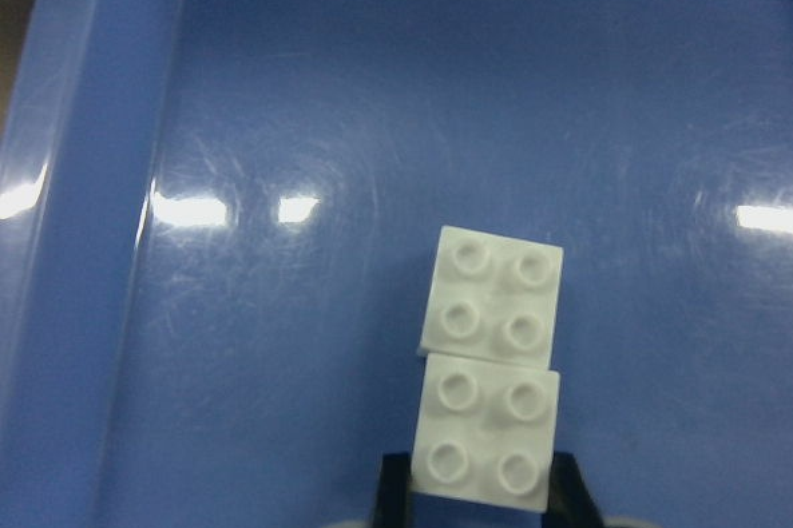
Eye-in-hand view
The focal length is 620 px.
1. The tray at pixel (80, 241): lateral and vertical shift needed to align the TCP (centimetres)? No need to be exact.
Left: 10 cm, then up: 7 cm
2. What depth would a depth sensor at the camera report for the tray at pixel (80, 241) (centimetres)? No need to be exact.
Approximately 15 cm
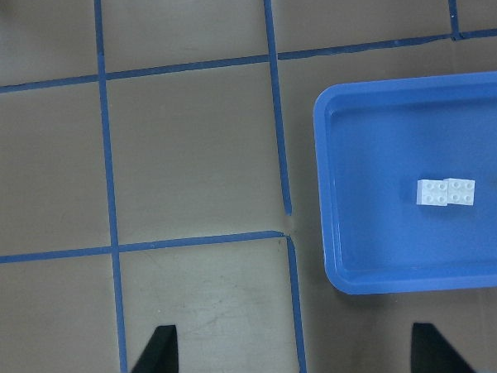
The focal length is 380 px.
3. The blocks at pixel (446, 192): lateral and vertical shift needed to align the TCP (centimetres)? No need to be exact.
Right: 22 cm, then up: 2 cm
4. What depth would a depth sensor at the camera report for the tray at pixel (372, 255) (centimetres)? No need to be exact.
Approximately 51 cm
